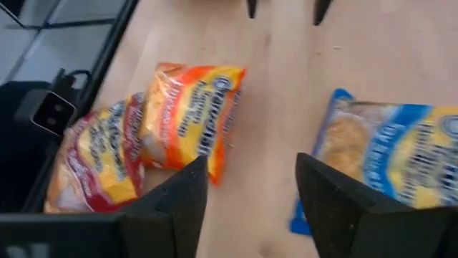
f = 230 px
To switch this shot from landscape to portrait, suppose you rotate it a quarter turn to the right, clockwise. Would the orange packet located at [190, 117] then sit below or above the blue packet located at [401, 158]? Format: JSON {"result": "above"}
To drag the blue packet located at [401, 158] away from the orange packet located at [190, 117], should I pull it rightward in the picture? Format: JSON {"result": "yes"}
